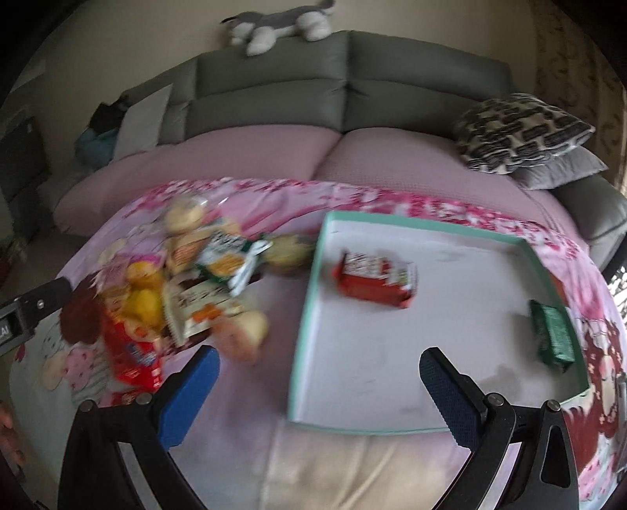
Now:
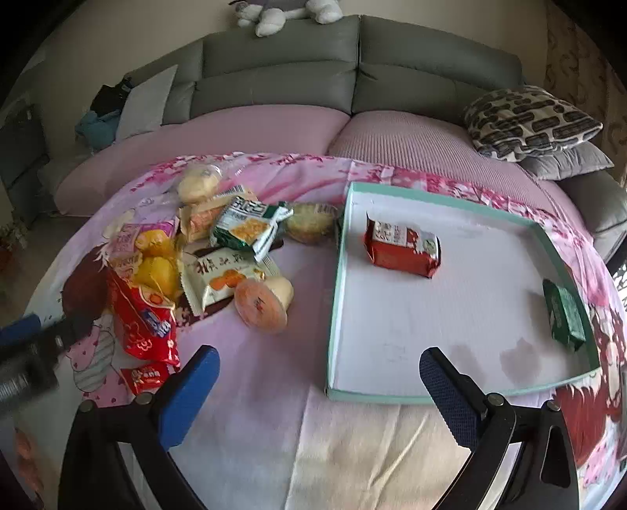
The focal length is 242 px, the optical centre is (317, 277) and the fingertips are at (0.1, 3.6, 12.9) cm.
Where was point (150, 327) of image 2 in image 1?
[135, 359]
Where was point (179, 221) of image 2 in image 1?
[166, 252]
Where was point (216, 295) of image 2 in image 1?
[197, 327]
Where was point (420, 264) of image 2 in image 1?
[392, 296]
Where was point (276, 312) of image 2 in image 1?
[250, 346]
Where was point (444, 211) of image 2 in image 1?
[425, 235]
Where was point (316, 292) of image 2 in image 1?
[290, 325]
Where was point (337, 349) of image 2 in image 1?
[305, 383]
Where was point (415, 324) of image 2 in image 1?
[387, 356]
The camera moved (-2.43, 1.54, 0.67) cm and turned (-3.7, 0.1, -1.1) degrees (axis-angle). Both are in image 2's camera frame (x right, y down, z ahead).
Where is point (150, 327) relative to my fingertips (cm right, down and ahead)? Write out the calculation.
Same point in image 1: (135, 359)
Lens distortion: too large to triangulate
Depth by eye ~ 11.9 cm
Right of the camera ~ -10.2 cm
Down from the camera ~ 3.0 cm
Offset = (right, down, depth) - fingertips = (-10.2, 3.0, 11.9) - (0.1, 3.6, 12.9) = (-10.3, -0.6, -1.0) cm
Between the fingers? no
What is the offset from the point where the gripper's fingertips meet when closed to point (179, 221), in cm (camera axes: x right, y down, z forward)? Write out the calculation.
Same point in image 1: (166, 252)
Lens distortion: too large to triangulate
Depth by eye ~ 24.7 cm
Right of the camera ~ -16.3 cm
Down from the camera ~ -6.6 cm
Offset = (right, down, depth) - fingertips = (-16.3, -6.6, 24.7) - (0.1, 3.6, 12.9) = (-16.4, -10.2, 11.8) cm
Between the fingers? no
